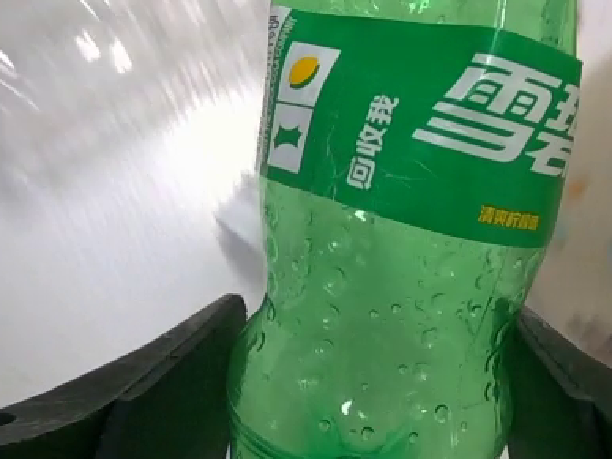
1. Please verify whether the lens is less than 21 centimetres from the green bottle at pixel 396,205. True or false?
true
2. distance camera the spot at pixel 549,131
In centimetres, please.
9.7 centimetres
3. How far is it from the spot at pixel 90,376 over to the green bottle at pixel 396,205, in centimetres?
5.4 centimetres
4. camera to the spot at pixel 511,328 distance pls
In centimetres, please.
11.6 centimetres
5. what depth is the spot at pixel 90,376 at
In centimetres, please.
10.0 centimetres
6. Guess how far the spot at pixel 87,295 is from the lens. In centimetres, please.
29.4 centimetres
